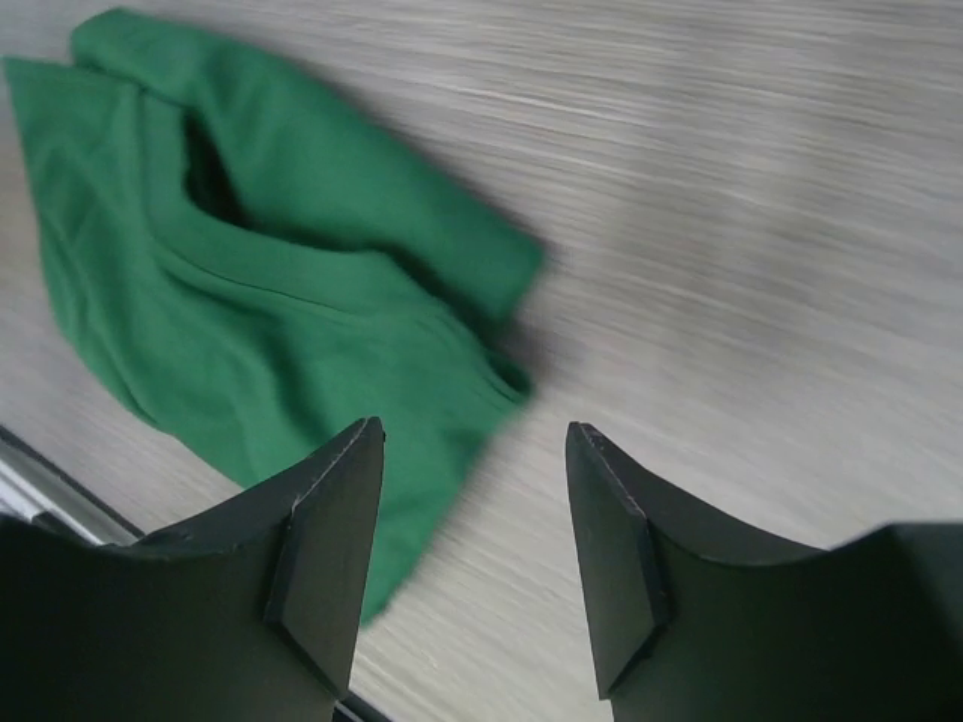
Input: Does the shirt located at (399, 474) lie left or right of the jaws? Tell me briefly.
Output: Left, I think.
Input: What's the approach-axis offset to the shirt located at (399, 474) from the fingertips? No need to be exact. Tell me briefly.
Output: 37 millimeters.
